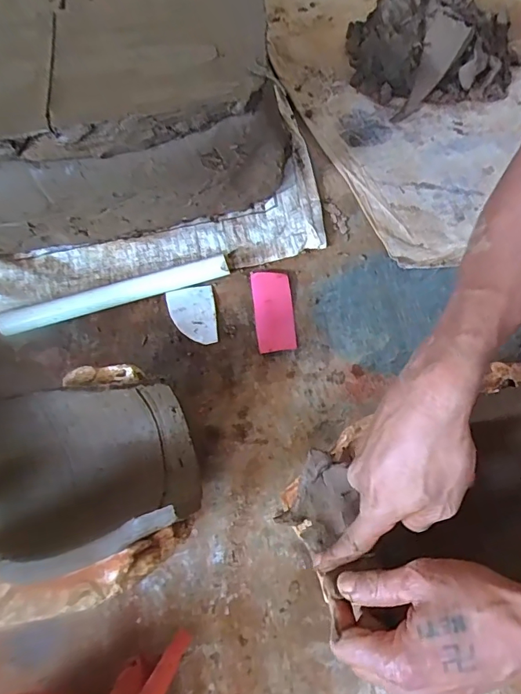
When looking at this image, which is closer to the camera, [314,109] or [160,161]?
[160,161]

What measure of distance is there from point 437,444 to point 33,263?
1.775 feet

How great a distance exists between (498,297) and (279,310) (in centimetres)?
28.0

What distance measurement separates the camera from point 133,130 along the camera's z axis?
0.453 m

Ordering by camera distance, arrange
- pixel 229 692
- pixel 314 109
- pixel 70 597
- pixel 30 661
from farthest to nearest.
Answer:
pixel 314 109 > pixel 30 661 > pixel 229 692 > pixel 70 597

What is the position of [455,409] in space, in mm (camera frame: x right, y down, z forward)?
(125, 40, 276)

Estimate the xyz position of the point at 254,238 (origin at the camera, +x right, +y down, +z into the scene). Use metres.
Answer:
(-0.005, -0.138, 0.580)

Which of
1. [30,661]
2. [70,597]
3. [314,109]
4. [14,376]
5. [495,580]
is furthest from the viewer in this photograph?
[314,109]

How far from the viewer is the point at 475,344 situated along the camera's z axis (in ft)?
0.909

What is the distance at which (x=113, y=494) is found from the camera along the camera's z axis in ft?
1.390

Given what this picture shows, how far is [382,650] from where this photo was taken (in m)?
0.266

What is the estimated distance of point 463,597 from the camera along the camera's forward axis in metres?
0.256

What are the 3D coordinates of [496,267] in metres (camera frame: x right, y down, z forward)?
(0.159, -0.053, 0.287)

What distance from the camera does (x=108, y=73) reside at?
1.548 ft

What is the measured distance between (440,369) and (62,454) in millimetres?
338

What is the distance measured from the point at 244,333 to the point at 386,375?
0.168 metres

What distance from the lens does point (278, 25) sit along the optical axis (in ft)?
2.513

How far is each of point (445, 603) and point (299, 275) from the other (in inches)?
15.08

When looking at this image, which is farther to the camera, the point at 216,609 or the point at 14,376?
the point at 14,376

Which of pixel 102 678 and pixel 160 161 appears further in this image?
pixel 160 161

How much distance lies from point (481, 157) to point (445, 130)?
0.073 m

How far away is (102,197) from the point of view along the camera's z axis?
0.522 m

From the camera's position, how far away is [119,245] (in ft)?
1.954
